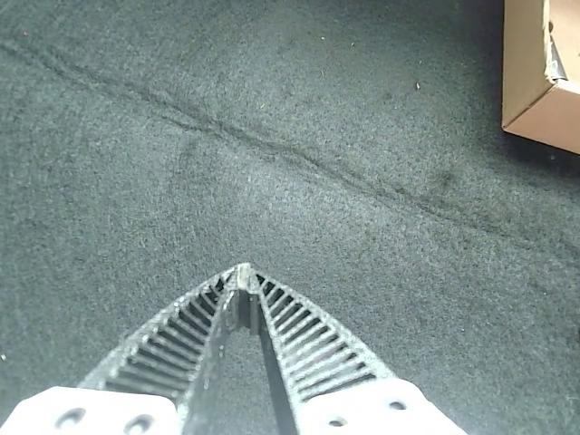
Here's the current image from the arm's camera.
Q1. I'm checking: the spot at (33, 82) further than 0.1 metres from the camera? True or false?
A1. True.

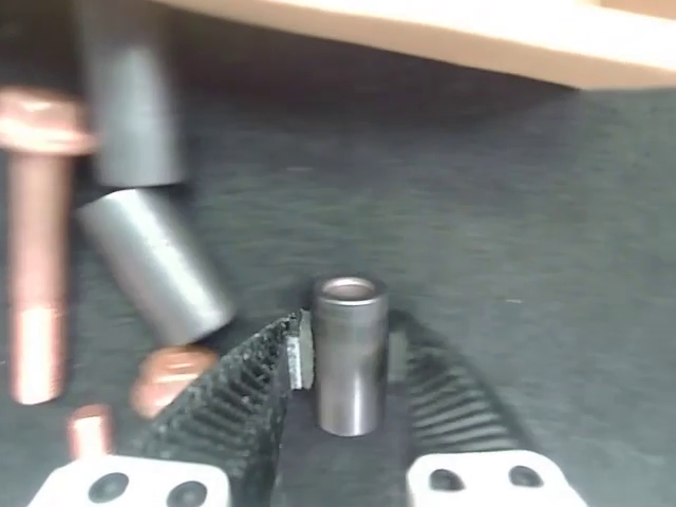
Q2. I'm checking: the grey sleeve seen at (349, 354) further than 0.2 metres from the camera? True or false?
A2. False.

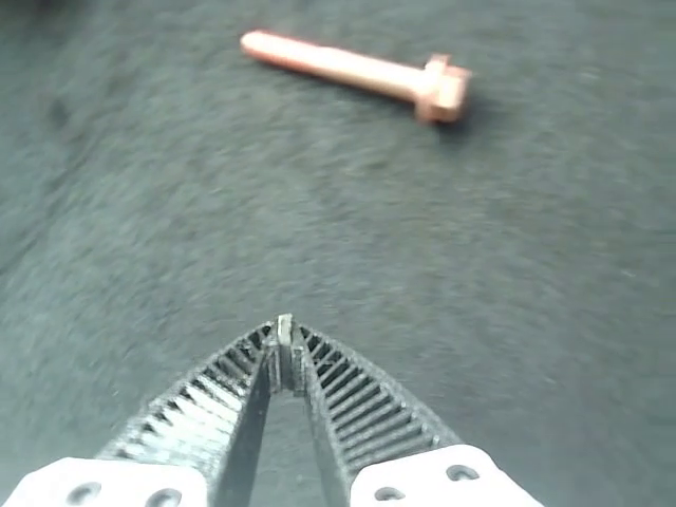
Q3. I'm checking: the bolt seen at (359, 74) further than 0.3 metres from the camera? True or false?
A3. False.

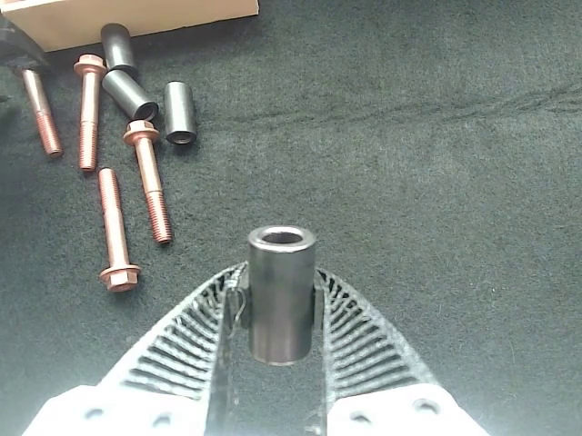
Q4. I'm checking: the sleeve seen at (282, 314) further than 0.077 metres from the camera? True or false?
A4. True.

